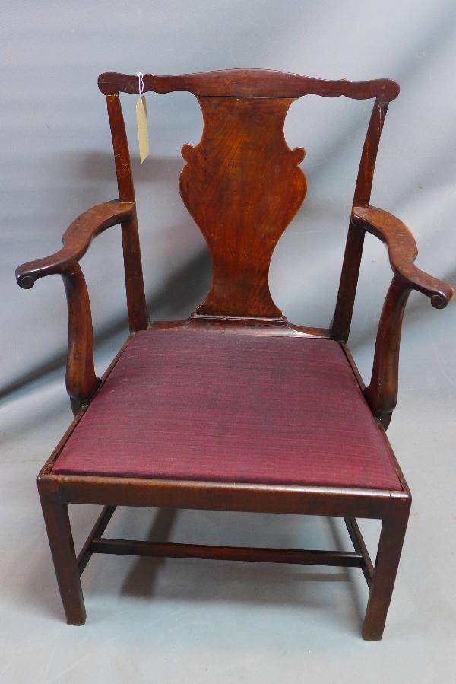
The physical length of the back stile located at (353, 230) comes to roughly 0.5 metres.
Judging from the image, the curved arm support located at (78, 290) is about 0.4 metres long.
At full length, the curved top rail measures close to 0.6 metres.
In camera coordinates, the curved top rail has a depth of 1.9 metres.
